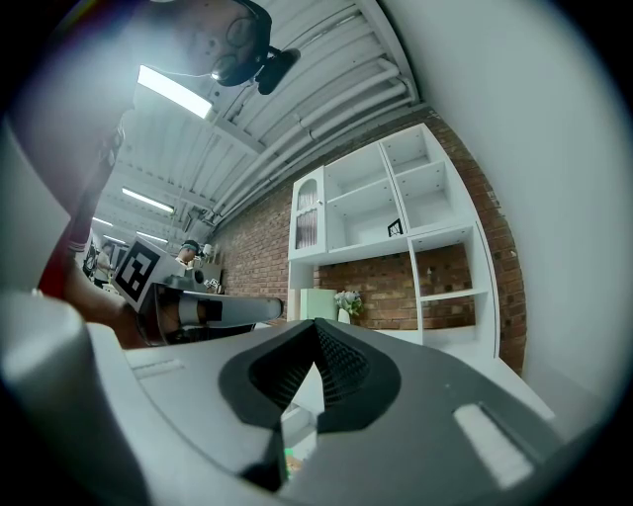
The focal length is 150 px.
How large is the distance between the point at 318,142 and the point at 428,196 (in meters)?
1.247

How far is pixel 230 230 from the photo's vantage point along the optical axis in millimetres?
2800

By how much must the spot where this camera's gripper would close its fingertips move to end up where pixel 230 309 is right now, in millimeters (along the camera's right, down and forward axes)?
(-68, 0, 9)

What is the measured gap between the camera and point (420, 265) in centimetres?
75.4

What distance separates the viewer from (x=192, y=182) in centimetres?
229.9

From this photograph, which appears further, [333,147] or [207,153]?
[207,153]

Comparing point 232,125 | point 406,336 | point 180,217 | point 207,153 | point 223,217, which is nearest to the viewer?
point 406,336

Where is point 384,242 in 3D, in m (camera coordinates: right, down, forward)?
(0.308, -0.033, 0.648)

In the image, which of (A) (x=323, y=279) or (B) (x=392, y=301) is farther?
(A) (x=323, y=279)

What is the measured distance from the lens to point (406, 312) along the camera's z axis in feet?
2.423

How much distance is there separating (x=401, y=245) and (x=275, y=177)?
1.812m

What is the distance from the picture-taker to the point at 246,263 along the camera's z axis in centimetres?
200.3

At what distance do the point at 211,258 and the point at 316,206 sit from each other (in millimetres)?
3066

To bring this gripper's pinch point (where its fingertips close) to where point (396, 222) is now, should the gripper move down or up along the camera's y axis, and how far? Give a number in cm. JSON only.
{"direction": "up", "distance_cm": 20.7}

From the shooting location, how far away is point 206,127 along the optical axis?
48.39 inches

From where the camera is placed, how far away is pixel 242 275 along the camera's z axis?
2.002 m

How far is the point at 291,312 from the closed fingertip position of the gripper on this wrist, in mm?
803

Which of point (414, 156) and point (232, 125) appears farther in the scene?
point (232, 125)

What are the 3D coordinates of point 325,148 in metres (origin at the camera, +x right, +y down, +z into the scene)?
(0.103, -1.164, 1.524)

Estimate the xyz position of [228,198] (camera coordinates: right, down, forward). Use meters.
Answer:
(-1.596, -0.940, 2.405)

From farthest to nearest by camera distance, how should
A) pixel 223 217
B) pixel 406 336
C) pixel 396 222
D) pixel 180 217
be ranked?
pixel 180 217
pixel 223 217
pixel 396 222
pixel 406 336

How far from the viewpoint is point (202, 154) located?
1759mm

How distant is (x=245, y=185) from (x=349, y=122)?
1.734m

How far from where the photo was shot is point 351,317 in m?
0.927

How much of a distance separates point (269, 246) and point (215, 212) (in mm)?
1923

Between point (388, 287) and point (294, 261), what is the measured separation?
617 millimetres

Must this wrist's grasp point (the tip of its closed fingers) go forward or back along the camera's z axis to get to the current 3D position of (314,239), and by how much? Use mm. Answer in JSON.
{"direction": "forward", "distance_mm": 769}
